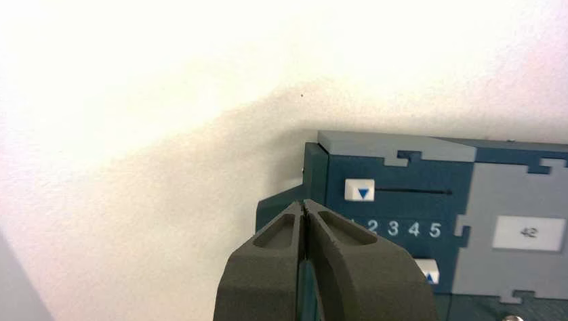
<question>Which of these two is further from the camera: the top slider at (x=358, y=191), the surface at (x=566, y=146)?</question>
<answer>surface at (x=566, y=146)</answer>
